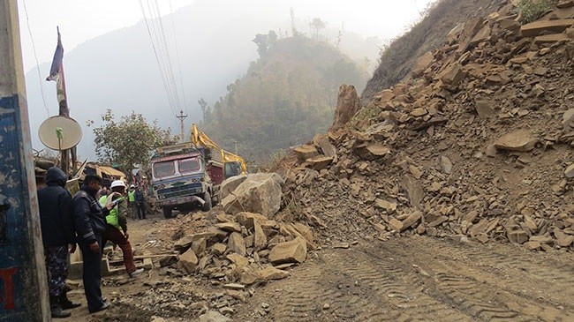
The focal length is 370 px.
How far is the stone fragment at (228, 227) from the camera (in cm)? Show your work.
Edges: (216, 226), (241, 227)
Physical size ~ 38.9 cm
Size in pixels = sqrt((241 - 216)**2 + (227 - 226)**2) = 25 px
Distance = focal length * physical size / size in pixels = 370 * 38.9 / 25 = 575.7 cm
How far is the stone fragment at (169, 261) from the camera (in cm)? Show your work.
Edges: (159, 263), (177, 258)
Physical size ~ 28.5 cm
Size in pixels = sqrt((177 - 159)**2 + (263 - 258)**2) = 19 px
Distance = focal length * physical size / size in pixels = 370 * 28.5 / 19 = 555.0 cm
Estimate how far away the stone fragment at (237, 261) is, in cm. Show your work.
Edges: (226, 255), (248, 265)
Physical size ~ 33.1 cm
Size in pixels = sqrt((248 - 226)**2 + (265 - 255)**2) = 24 px
Distance = focal length * physical size / size in pixels = 370 * 33.1 / 24 = 510.3 cm
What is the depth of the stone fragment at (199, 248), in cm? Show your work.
Edges: (199, 238), (198, 256)
Physical size ~ 26.9 cm
Size in pixels = sqrt((199 - 198)**2 + (256 - 238)**2) = 18 px
Distance = focal length * physical size / size in pixels = 370 * 26.9 / 18 = 552.9 cm
